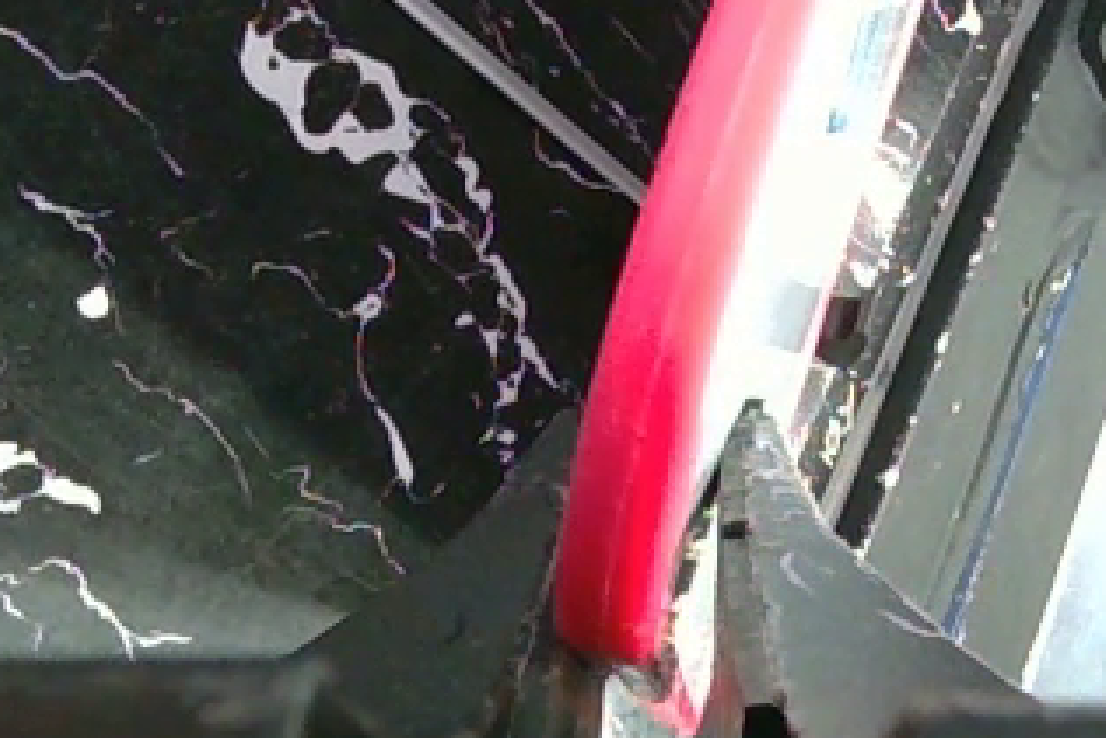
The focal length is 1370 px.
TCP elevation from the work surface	129 mm
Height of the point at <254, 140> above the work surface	0 mm
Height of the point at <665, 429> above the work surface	159 mm
